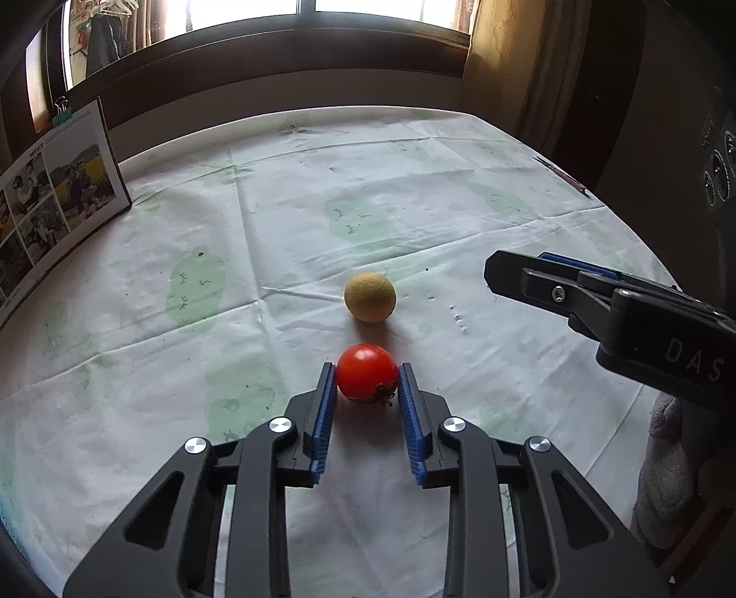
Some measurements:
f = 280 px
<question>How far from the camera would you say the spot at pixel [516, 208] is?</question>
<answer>The depth is 9.4 inches.</answer>
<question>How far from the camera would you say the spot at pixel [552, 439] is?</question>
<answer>The depth is 4.4 inches.</answer>
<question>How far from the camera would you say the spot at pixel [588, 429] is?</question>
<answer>The depth is 4.4 inches.</answer>
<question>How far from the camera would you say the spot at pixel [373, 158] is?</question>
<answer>The depth is 10.8 inches.</answer>
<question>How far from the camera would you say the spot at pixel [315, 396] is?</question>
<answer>The depth is 3.7 inches.</answer>
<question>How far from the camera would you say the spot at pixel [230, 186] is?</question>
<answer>The depth is 9.0 inches.</answer>
